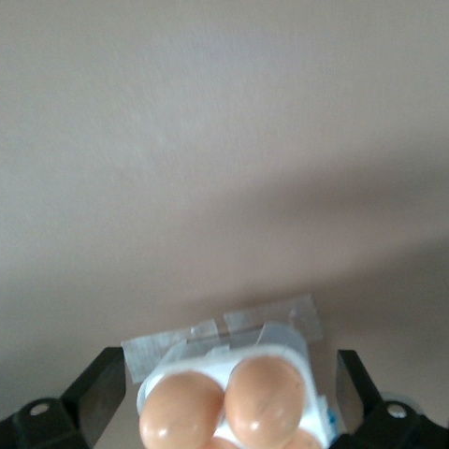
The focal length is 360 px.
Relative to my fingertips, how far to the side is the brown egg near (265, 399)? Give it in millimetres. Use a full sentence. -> The lateral move that lines the hand up with the brown egg near (265, 399) is 15 mm right.
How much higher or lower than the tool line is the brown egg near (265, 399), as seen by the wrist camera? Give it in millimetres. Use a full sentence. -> To bring the jaws onto the brown egg near (265, 399) vertically in the wrist view, the gripper should travel 27 mm down.
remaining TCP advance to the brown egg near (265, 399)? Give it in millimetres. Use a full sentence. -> The approach-axis offset between the TCP and the brown egg near (265, 399) is 10 mm.
